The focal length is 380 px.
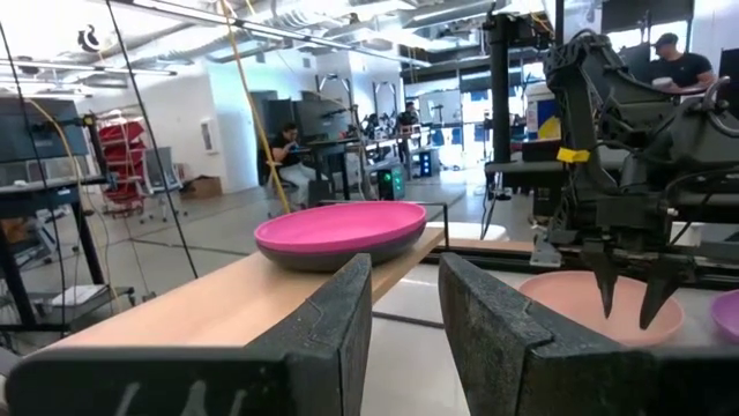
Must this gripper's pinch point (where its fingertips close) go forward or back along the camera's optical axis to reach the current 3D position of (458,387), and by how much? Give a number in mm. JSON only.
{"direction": "forward", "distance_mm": 305}

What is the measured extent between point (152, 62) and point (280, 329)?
243.27 inches

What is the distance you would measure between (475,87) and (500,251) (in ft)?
15.014

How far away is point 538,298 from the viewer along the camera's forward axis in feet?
1.871

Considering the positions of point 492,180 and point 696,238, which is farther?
point 492,180

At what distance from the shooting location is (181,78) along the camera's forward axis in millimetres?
5279

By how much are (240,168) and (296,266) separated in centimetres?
560.9

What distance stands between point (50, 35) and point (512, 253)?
5504 mm

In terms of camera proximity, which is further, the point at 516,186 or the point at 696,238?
the point at 516,186

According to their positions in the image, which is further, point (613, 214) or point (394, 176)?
point (394, 176)

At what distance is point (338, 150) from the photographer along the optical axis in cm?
423.8

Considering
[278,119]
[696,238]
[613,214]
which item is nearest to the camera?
[613,214]

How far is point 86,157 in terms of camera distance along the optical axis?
241.5cm

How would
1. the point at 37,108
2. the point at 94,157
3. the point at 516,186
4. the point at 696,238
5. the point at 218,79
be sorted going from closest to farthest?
the point at 696,238 < the point at 516,186 < the point at 37,108 < the point at 94,157 < the point at 218,79

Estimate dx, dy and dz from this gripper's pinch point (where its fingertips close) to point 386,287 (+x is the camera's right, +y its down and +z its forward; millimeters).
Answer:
(3, 53, 248)

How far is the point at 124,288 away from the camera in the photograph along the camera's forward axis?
2.785 m

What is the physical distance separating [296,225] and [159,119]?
583.2cm

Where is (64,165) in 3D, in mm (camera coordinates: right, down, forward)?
(-1909, -281, 2287)

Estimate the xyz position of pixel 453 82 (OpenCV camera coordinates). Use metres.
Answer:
(1.093, -1.739, 5.046)

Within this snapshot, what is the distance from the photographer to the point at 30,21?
3941 millimetres

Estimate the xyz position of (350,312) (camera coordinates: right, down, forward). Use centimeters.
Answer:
(-0.4, 1.9, 7.1)

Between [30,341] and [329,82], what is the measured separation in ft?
13.512

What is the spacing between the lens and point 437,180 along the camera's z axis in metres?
5.188

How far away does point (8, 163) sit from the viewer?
205.2 centimetres

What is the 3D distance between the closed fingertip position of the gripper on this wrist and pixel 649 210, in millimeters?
382

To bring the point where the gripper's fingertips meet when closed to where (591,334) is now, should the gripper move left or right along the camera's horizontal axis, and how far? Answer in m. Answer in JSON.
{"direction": "right", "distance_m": 0.026}

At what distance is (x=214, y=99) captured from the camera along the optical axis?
5.389 metres
